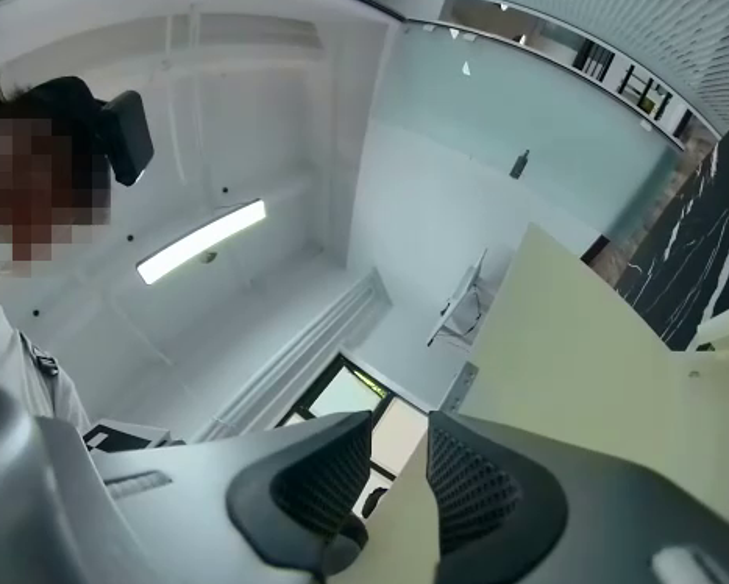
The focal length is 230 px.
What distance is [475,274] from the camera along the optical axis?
1.775 m

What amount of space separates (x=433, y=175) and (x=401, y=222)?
66.7cm

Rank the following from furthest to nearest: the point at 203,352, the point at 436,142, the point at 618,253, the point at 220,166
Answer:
1. the point at 203,352
2. the point at 220,166
3. the point at 436,142
4. the point at 618,253

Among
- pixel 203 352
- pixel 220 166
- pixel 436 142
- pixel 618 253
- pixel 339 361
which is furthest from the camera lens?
pixel 339 361

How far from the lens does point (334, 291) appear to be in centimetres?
338.9

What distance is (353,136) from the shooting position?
228.2 cm

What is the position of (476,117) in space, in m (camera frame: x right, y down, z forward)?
(0.783, -1.301, 1.398)

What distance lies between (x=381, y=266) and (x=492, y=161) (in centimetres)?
192.1

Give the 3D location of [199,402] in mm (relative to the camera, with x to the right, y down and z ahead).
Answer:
(-1882, 1195, 2285)

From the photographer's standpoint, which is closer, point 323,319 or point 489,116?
point 489,116

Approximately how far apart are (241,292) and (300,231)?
4.009 feet

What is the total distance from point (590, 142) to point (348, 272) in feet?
10.520

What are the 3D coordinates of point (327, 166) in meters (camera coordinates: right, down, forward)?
(-0.486, -1.533, 2.740)

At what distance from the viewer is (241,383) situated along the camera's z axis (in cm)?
248.3

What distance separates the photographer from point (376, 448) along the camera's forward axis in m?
2.628

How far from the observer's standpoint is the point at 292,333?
2943 mm

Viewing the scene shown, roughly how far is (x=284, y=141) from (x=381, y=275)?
2.088m

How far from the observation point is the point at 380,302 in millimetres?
3522

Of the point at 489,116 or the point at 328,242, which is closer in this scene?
the point at 489,116

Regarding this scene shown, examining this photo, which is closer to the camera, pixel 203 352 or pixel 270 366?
pixel 270 366

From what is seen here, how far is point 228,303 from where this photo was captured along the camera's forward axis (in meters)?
3.020

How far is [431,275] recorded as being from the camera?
2.732 metres

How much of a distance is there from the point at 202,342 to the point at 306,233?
2.118 m
